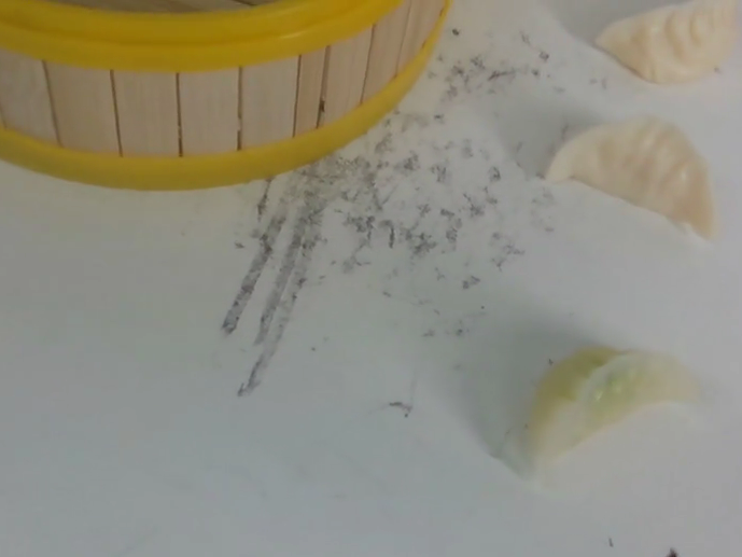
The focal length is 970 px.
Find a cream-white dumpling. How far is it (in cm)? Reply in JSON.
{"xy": [633, 157], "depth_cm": 33.9}
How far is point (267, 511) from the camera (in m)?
0.280
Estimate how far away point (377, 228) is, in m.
0.328
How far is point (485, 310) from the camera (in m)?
0.317
